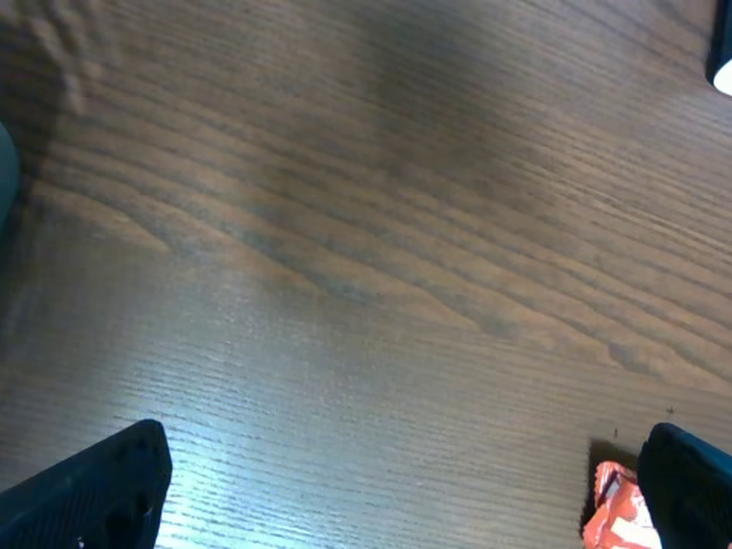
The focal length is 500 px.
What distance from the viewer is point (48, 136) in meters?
0.239

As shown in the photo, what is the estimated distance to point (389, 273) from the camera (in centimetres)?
25.8

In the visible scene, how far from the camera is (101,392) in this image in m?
0.235

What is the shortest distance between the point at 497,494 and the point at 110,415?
0.643 ft

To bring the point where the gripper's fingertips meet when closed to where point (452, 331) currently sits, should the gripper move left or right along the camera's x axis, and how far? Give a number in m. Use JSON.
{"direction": "right", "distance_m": 0.040}

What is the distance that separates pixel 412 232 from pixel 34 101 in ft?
0.617

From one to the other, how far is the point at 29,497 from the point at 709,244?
342mm

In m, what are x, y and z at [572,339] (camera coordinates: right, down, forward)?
(0.117, 0.037, 0.271)

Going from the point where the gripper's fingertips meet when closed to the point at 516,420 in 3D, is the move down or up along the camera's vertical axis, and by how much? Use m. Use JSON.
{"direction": "down", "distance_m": 0.045}

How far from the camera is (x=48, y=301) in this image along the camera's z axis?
0.768 ft

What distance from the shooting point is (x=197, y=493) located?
238mm

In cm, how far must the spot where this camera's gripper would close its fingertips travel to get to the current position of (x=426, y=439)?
17.1

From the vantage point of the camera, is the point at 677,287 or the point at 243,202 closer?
the point at 243,202

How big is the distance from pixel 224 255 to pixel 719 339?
11.46 inches

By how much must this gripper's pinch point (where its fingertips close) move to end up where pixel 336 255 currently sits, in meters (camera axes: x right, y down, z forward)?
(-0.021, -0.044, 0.160)

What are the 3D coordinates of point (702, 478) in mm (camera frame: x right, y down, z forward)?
(53, 32, 73)

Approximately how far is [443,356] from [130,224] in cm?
16.6

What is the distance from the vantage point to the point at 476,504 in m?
0.257

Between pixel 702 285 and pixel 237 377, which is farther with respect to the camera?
pixel 702 285

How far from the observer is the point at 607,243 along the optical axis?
0.279 m

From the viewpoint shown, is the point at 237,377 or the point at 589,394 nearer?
the point at 237,377

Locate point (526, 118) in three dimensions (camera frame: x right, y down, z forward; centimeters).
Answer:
(9.2, -8.9, 27.6)

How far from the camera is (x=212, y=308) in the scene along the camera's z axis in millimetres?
244

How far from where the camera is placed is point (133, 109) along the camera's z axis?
245 millimetres

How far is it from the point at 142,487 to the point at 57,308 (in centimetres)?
17.4
